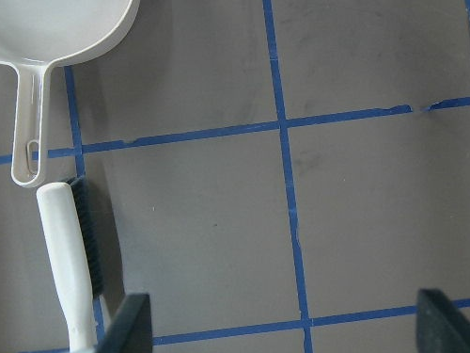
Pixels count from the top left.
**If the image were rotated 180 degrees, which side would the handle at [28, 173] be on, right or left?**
right

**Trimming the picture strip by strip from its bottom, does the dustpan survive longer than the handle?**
yes

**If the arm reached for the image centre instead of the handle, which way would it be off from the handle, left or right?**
right

